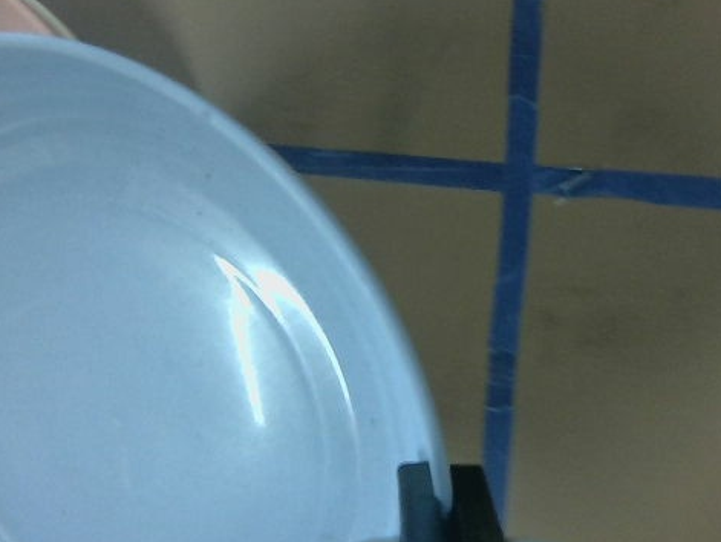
Looking through the camera, the surface at (231, 466) is about 18 cm away.
The distance between the lens and the surface at (544, 383) is 25 cm.
Between the surface at (35, 17) and the surface at (606, 40), the nearer to the camera turns out to be the surface at (606, 40).
The distance between the lens and the surface at (692, 314) is 23 cm.
Measured in 3D, the distance from the surface at (606, 40) to the surface at (35, 17) is 20 cm.
The segment joining the surface at (691, 331) and the surface at (231, 466) has a length of 15 cm.
